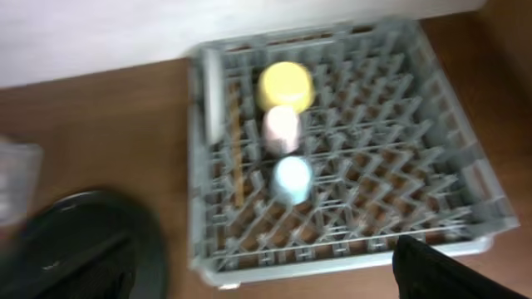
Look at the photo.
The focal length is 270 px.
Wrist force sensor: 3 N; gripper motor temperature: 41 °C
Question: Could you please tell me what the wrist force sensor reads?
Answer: The wrist force sensor reads 3 N.

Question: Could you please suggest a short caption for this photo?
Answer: A grey rack with a few items in it on a brown surface.

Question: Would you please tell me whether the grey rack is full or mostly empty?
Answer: Mostly empty

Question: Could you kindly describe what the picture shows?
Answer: A blurry view from above shows a grey rack on a brown surface, holding a yellow round item, a pinkish one and a pale blue one in a row, with a dark round object at the lower left.

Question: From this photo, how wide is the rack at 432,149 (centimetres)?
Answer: 49.7 centimeters.

